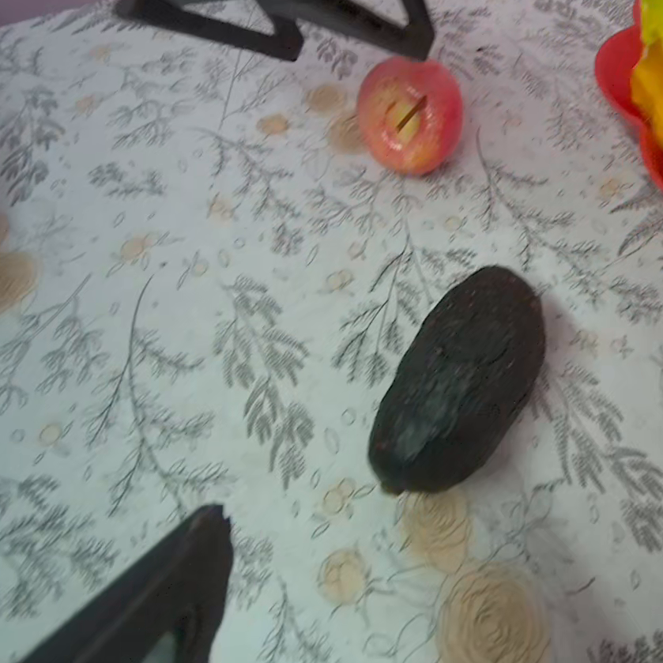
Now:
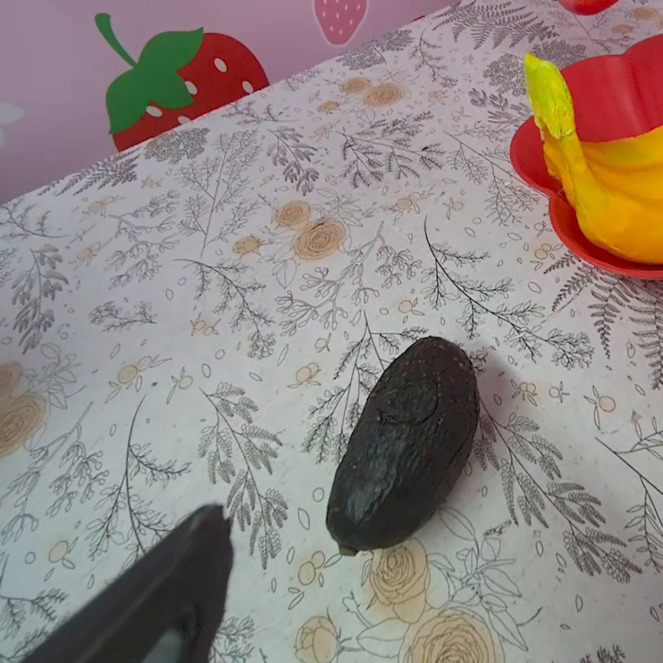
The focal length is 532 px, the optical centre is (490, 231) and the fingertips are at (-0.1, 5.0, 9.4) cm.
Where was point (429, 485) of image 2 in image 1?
[485, 431]
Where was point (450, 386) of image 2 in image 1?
[523, 327]
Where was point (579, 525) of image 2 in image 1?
[639, 496]
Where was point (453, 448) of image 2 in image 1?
[518, 395]
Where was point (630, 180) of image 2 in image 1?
out of view
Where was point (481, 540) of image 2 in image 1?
[530, 495]
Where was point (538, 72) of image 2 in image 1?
out of view
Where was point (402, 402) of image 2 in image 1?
[468, 337]
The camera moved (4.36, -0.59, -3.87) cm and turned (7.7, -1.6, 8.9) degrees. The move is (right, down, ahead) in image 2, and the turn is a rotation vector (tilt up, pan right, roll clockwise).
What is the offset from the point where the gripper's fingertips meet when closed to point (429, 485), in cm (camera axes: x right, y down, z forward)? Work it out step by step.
Match in image 1: (485, 431)
Lens distortion: small
With the camera's turn undone = (485, 431) rotated by (-7.7, 1.6, -8.9) degrees = (539, 514)
Disparity in x = 539 - 429 = 110 px
Pixels from centre = 539 - 490 = 49 px
Depth = (focal length × move right - pixels from centre × move ahead) / disparity = (532 × 4.36 - 49 × (-3.87)) / 110 = (2319.52 - (-189.63)) / 110 = 2509.15 / 110 = 22.8 cm
Right of the camera ≈ -2.6 cm
Down from the camera ≈ 10.2 cm
From the fingertips = (right, down, depth) - fingertips = (-2.6, 10.2, 22.8) - (-0.1, 5.0, 9.4) = (-2.5, 5.2, 13.4) cm
Between the fingers? no
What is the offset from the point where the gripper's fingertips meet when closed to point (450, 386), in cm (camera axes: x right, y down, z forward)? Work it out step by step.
Match in image 1: (523, 327)
Lens distortion: small
With the camera's turn undone = (523, 327) rotated by (-7.7, 1.6, -8.9) degrees = (560, 395)
Disparity in x = 560 - 450 = 110 px
Pixels from centre = 560 - 490 = 70 px
Depth = (focal length × move right - pixels from centre × move ahead) / disparity = (532 × 4.36 - 70 × (-3.87)) / 110 = (2319.52 - (-270.9)) / 110 = 2590.42 / 110 = 23.5 cm
Right of the camera ≈ -1.8 cm
Down from the camera ≈ 6.4 cm
From the fingertips = (right, down, depth) - fingertips = (-1.8, 6.4, 23.5) - (-0.1, 5.0, 9.4) = (-1.7, 1.4, 14.1) cm
Between the fingers? no
